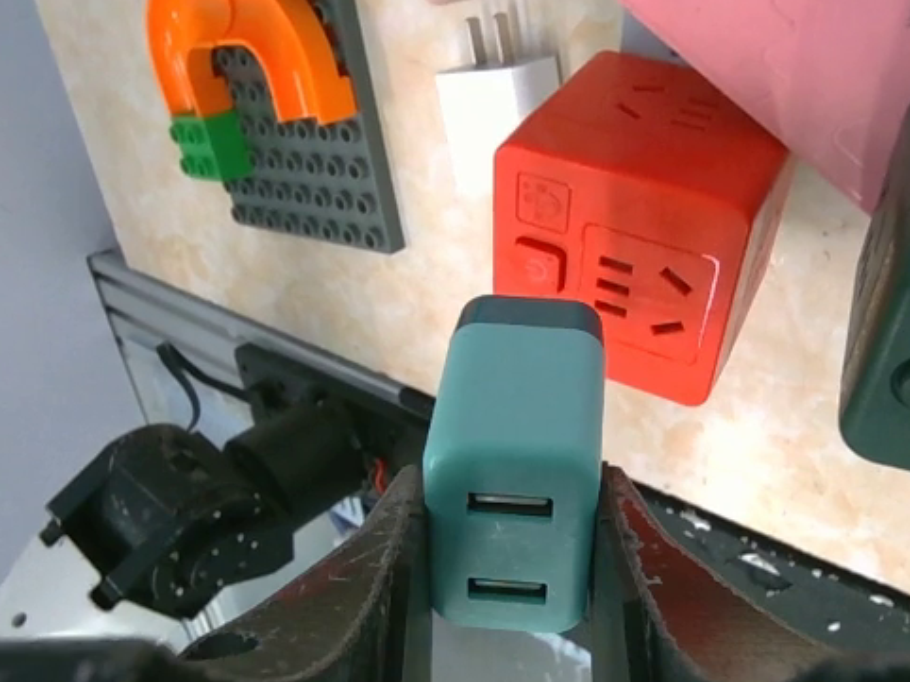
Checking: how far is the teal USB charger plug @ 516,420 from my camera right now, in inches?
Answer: Close to 5 inches.
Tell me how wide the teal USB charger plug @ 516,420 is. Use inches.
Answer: I'd say 1 inch.
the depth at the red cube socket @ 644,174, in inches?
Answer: Somewhere near 7 inches.
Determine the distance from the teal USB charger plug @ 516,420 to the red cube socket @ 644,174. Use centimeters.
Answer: That's roughly 7 centimeters.
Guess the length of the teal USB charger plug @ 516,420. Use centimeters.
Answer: I'd say 5 centimeters.
